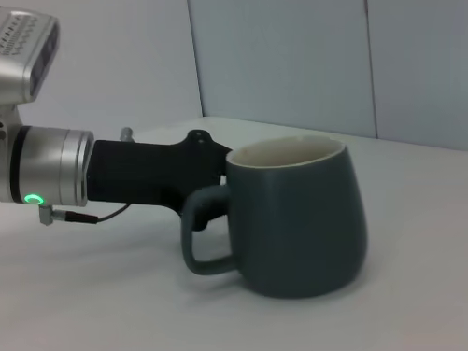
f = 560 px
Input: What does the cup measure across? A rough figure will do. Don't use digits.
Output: twelve centimetres
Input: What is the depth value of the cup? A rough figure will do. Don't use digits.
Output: thirty-five centimetres
